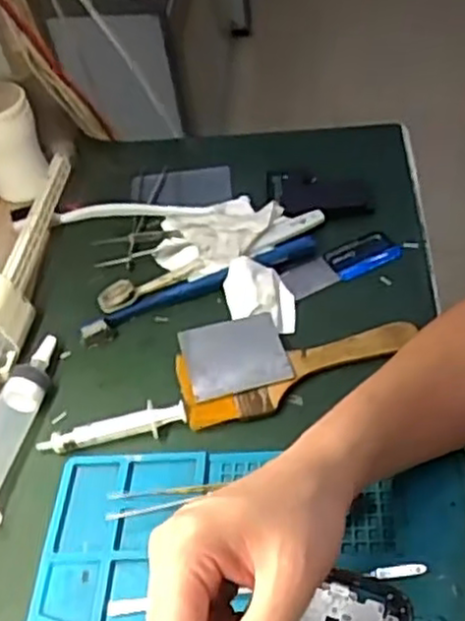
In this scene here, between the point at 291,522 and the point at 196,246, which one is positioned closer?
the point at 291,522

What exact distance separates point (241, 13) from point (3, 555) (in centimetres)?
229.7

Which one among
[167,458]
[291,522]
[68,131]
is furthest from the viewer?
[68,131]

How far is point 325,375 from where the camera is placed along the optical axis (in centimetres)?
47.7

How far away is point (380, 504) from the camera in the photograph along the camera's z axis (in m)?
0.401

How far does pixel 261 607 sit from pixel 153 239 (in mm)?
357

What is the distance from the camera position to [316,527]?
300 mm

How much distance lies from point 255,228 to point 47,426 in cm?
21.4

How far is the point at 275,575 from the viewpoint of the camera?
0.280 metres

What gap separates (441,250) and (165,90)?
74.7 centimetres

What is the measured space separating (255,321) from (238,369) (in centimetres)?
5.0

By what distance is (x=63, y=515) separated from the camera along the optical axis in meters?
0.430

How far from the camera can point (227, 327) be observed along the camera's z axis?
20.03 inches

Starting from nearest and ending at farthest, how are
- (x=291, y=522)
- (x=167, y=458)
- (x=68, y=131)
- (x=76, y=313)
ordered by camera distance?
(x=291, y=522) → (x=167, y=458) → (x=76, y=313) → (x=68, y=131)

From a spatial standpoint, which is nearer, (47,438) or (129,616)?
(129,616)

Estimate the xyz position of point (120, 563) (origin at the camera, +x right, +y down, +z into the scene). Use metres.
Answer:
(-0.063, 0.143, 0.402)

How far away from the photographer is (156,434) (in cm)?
46.3

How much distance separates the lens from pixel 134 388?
483mm

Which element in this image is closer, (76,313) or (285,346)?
(285,346)

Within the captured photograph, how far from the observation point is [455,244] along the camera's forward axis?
5.660 feet

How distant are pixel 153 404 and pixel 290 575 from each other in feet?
0.673

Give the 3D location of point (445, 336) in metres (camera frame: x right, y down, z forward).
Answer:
(0.124, 0.015, 0.405)

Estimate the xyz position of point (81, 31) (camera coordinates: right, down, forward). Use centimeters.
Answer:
(-10.4, -19.5, 54.6)
